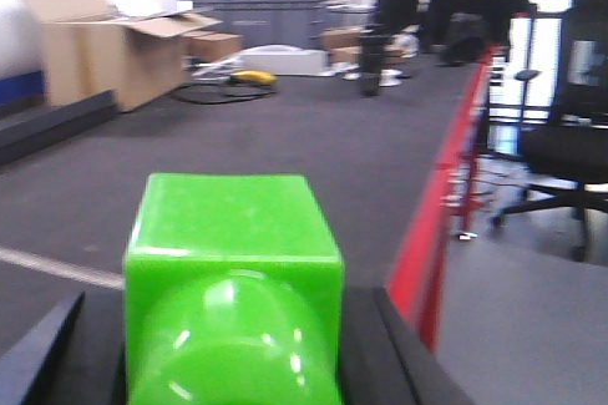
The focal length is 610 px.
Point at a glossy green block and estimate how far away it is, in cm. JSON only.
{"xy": [234, 257], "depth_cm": 9.3}
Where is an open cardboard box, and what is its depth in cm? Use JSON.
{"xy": [101, 45], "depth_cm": 121.3}
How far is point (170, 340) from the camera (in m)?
0.085
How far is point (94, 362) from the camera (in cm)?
9.9
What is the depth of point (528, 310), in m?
2.997
